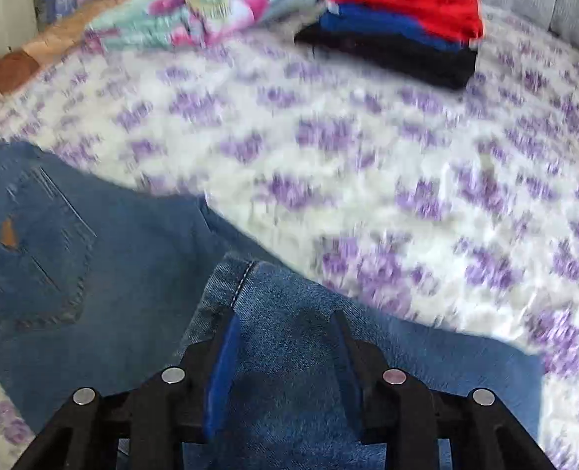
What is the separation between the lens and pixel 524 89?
414 millimetres

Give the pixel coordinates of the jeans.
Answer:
(84, 270)

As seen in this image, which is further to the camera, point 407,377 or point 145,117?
point 145,117

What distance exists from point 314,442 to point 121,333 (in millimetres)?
116

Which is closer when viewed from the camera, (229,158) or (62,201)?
(62,201)

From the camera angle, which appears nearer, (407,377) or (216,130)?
(407,377)

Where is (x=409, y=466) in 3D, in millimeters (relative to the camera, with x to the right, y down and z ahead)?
(24, 46, 45)

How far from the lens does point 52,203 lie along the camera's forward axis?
6.97 inches

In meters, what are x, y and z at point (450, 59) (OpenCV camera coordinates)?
(0.232, -0.253, 0.342)

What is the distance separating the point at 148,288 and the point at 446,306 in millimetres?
183

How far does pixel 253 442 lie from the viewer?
0.102 m

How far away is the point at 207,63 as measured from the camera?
39.2 cm

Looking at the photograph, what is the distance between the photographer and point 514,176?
0.267m

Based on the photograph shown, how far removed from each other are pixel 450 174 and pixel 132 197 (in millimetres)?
272

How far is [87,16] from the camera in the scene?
0.566 metres

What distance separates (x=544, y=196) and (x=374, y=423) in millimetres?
337

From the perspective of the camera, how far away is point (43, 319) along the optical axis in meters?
0.142

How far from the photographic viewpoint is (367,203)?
0.742ft
